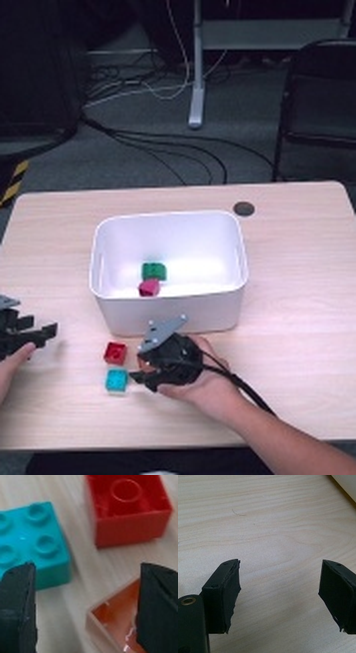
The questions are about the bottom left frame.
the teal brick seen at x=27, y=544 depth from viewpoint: 127mm.
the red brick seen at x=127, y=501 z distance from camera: 137mm.
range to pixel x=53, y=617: 132mm.
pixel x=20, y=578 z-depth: 87mm.
